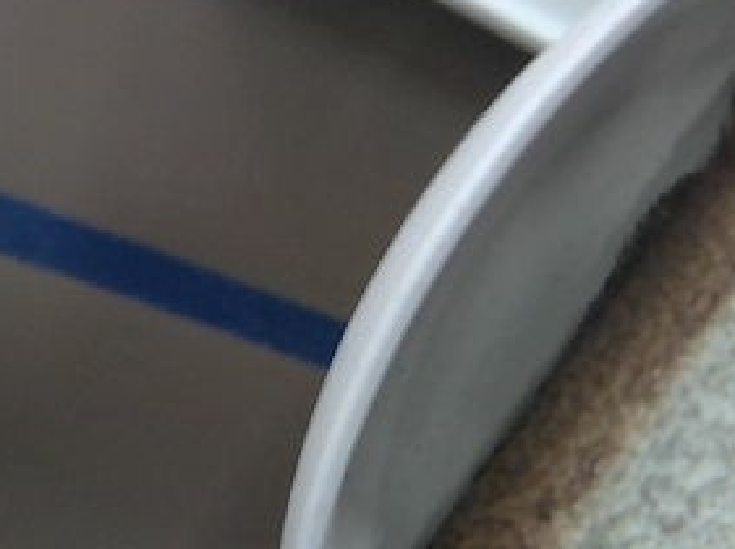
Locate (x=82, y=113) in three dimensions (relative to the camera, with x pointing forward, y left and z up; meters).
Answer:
(0.227, 0.054, 0.031)

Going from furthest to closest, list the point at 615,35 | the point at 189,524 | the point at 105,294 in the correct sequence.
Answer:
the point at 189,524 → the point at 105,294 → the point at 615,35

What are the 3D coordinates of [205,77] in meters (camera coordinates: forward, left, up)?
(0.239, 0.032, 0.039)

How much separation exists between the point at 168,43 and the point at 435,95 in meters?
0.063

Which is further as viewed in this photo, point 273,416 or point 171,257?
point 273,416

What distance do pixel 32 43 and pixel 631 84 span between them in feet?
0.364

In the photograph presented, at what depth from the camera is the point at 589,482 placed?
16.6 centimetres

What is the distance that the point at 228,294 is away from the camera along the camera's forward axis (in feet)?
0.822

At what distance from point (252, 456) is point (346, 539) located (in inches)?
3.69

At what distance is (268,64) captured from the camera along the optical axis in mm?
245

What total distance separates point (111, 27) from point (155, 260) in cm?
4.7

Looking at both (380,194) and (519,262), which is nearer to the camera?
(519,262)

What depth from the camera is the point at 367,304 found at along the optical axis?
0.525 ft

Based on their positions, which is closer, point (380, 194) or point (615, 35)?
point (615, 35)

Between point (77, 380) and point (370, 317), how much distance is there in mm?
101

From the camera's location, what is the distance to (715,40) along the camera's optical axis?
0.172 metres

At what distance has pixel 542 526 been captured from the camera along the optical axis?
0.165 m

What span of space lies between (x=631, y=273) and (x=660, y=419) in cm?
2.0

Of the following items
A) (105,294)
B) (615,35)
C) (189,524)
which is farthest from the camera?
(189,524)

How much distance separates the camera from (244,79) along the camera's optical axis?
0.798 feet

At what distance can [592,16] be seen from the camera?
163 mm

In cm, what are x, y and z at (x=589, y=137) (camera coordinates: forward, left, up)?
(17.1, -3.0, 1.9)

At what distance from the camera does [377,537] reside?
0.175m
